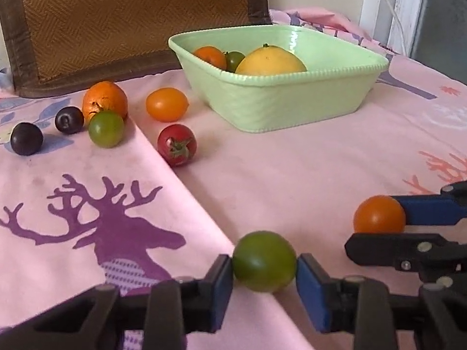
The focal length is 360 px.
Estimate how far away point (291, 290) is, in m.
0.17
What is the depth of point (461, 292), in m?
0.12
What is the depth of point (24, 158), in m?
0.24
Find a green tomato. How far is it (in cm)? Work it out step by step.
Location: (264, 267)
Opposite edges: (264, 230), (264, 292)
Span in the image = 292 - 230 = 62 px
True span: about 2.6 cm
Distance = focal length * true span / span in the image = 360 * 2.6 / 62 = 15.1 cm
